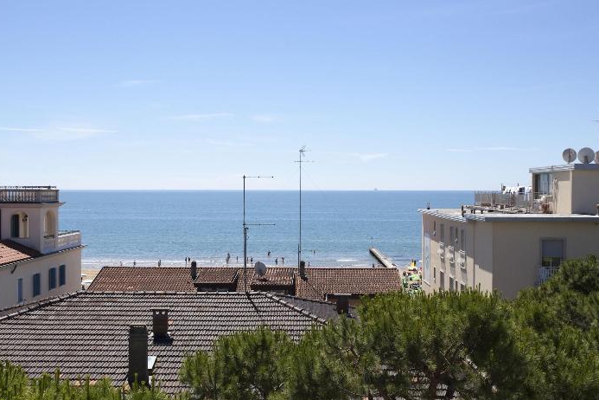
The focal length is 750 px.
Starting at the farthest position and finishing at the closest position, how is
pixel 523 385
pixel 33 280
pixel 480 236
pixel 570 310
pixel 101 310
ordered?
1. pixel 33 280
2. pixel 480 236
3. pixel 101 310
4. pixel 570 310
5. pixel 523 385

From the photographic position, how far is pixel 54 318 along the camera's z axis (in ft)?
66.0

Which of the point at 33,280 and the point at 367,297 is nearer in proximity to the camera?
the point at 367,297

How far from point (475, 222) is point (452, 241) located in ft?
15.2

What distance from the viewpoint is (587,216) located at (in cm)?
2909

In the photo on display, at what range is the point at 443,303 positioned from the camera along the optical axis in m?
12.1

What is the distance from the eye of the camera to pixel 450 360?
12.2m

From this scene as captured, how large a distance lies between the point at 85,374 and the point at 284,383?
6752mm

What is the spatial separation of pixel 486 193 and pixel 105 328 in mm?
25181

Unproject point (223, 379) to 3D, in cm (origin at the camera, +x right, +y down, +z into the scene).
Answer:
(-129, 304, 1260)

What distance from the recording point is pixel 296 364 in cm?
1220

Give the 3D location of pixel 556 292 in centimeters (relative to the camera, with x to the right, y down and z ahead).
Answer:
(657, 236, 1925)

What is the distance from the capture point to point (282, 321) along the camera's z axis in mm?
19701

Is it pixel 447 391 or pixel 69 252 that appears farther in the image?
pixel 69 252

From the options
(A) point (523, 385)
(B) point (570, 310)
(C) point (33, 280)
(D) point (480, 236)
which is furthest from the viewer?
(C) point (33, 280)

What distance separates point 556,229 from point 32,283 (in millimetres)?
25393

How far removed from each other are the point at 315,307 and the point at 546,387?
12.2 m

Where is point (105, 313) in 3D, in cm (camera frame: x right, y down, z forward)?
(-536, 314, 2049)

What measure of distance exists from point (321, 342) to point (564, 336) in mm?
4400

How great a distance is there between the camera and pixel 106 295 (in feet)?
72.1

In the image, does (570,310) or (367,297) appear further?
(570,310)

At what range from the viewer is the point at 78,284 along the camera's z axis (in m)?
46.1

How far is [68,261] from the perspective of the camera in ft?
144
